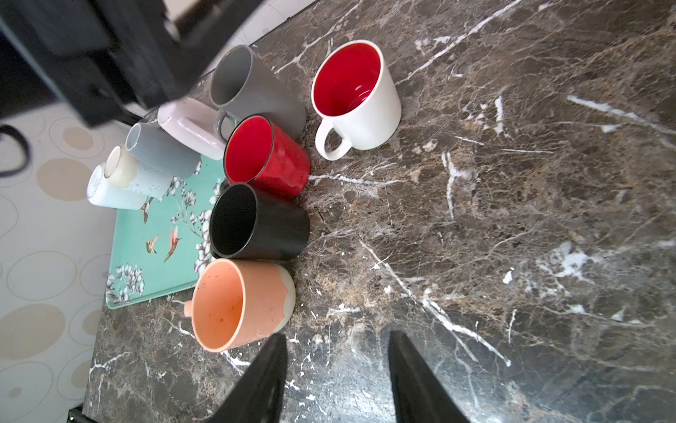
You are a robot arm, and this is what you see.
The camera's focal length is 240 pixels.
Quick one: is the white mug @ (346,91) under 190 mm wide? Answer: Yes
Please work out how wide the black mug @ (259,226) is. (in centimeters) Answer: 7.3 cm
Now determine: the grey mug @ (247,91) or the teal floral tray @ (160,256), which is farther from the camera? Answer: The teal floral tray
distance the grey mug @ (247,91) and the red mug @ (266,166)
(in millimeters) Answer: 89 mm
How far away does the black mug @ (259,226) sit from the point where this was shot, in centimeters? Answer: 24.9 cm
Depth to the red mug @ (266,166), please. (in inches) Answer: 10.9 in
